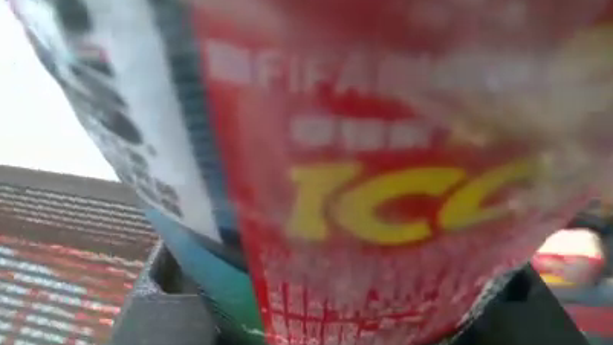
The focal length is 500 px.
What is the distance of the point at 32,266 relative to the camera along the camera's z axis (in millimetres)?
444

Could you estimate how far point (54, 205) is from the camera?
0.415 meters

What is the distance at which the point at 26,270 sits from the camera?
0.442 m

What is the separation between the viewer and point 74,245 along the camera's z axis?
0.446 m

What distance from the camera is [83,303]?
16.82 inches

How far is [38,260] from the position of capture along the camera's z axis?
1.464 feet

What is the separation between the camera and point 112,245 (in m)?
0.434

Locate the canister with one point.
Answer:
[375, 182]
